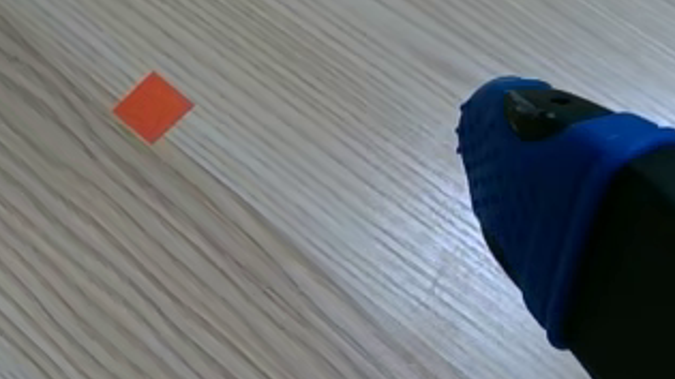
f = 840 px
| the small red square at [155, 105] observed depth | 29 cm |
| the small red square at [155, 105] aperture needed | 2 cm |
